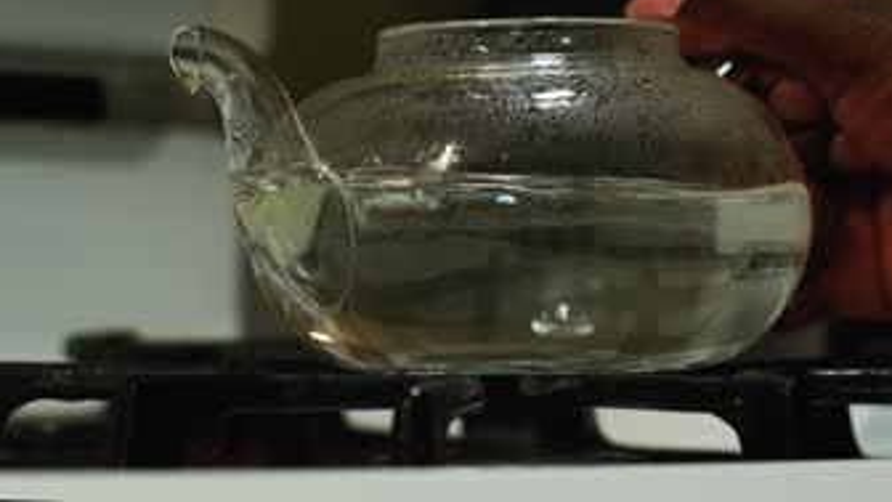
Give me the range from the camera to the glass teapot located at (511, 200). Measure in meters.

0.699 m

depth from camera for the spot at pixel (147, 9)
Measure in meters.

0.922 m

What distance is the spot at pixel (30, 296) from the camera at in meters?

0.990 m

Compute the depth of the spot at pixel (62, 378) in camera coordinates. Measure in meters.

0.703 m

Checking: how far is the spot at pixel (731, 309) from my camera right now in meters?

0.722 m

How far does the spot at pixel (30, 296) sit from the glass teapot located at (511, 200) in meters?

0.343 m

